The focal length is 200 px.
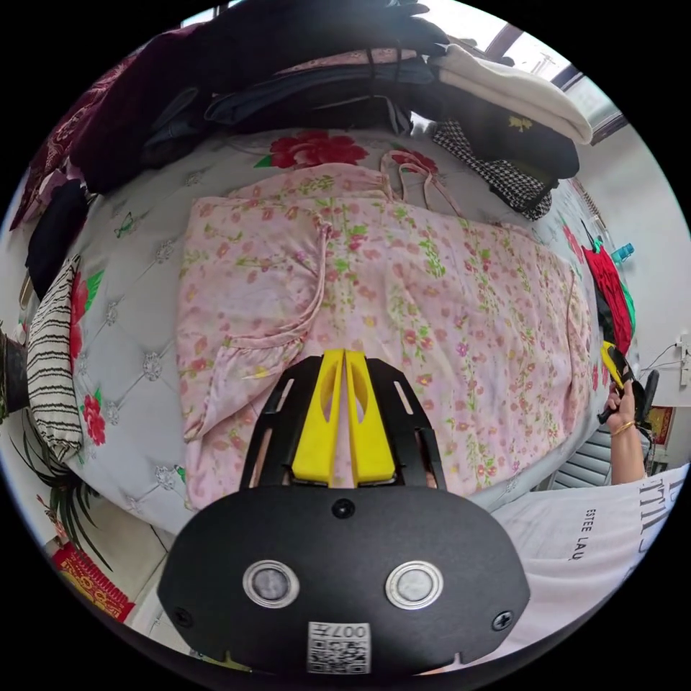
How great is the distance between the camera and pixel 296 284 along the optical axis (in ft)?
0.600

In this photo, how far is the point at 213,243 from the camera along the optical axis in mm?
165

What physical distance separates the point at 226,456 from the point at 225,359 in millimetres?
99

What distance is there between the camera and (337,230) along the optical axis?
0.613ft

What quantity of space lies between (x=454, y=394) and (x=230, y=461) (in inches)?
9.86

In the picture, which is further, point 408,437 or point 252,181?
point 252,181

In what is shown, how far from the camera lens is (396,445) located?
2.71 inches

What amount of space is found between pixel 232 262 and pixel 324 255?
0.096 m

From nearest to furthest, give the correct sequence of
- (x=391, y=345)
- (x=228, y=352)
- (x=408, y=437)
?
(x=408, y=437), (x=228, y=352), (x=391, y=345)

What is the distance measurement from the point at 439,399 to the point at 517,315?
0.177 meters

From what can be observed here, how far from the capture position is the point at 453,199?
23.5 cm

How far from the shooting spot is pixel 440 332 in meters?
0.208

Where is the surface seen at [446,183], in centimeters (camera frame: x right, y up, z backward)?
(16.1, 27.6, -23.6)

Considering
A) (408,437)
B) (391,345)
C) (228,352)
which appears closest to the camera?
(408,437)

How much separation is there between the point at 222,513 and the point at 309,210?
9.71 inches

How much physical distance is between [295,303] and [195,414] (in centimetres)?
14.2

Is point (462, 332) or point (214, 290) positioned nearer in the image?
point (214, 290)

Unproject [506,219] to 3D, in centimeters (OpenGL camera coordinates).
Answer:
(29.1, 24.4, -25.3)

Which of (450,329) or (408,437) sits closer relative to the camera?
(408,437)

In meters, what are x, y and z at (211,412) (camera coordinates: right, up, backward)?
(-0.116, -0.050, -0.142)

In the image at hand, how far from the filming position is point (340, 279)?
0.186 metres

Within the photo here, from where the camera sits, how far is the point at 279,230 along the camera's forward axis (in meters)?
0.184

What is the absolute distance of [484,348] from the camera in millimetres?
216
